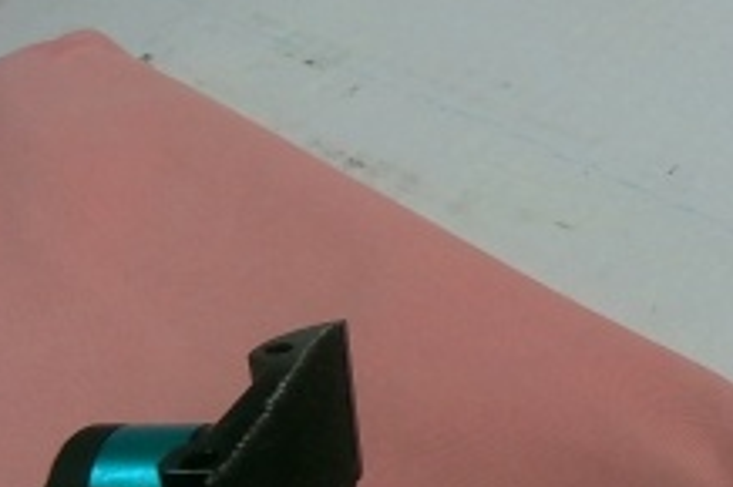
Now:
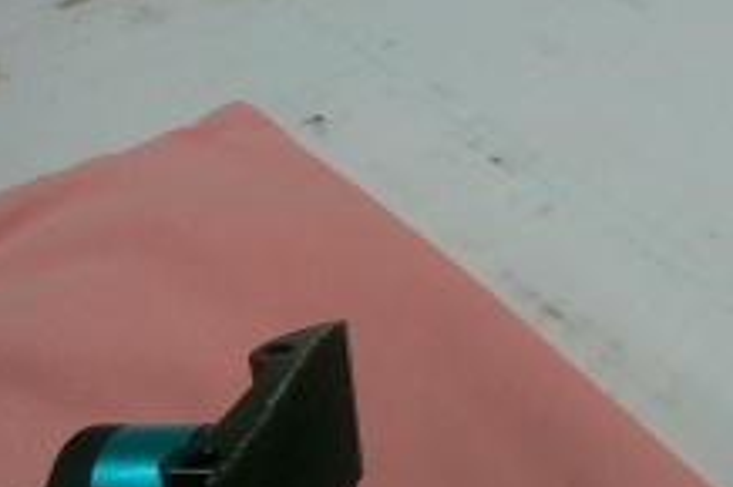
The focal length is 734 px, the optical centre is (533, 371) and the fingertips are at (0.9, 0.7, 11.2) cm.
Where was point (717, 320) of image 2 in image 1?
[505, 145]
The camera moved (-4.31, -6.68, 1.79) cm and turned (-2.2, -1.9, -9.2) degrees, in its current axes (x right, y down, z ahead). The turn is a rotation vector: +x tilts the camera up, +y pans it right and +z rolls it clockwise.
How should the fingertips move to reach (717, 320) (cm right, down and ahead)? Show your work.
Match in image 1: (505, 145)
Lens distortion: small
Without the rotation = (505, 145) rotated by (2.2, 1.9, 9.2) degrees = (568, 114)
Shift in y = 114 − 320 = -206 px
Pixels from centre = 114 − 371 = -257 px
Depth = (focal length × move down − pixels from centre × move ahead) / shift = (734 × (-6.68) − (-257) × 1.79) / (-206) = (-4903.12 − (-460.03)) / (-206) = -4443.09 / (-206) = 21.6 cm
Right of the camera = (x − centre x) × depth / focal length = (717 − 533) × 21.6 / 734 = 5.4 cm
Down from the camera = (y − centre y) × depth / focal length = (320 − 371) × 21.6 / 734 = -1.5 cm
Offset = (right, down, depth) − fingertips = (5.4, -1.5, 21.6) − (0.9, 0.7, 11.2) = (4.5, -2.2, 10.4) cm
Is that point where the fingertips would close? no
